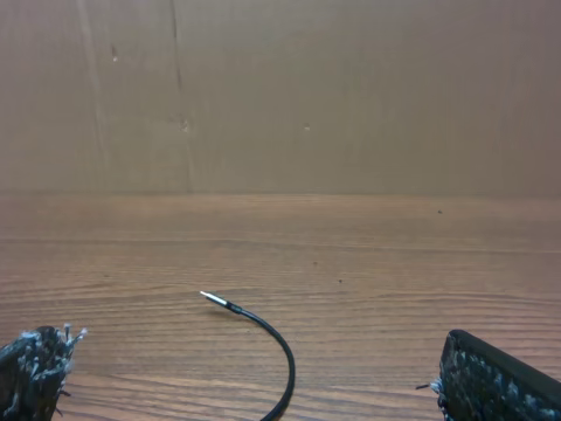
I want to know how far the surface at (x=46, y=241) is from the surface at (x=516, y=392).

About 56.1 centimetres apart.

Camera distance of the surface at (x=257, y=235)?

The depth is 51.5 centimetres.

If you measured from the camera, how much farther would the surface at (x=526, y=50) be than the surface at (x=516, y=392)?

By about 46.2 centimetres.

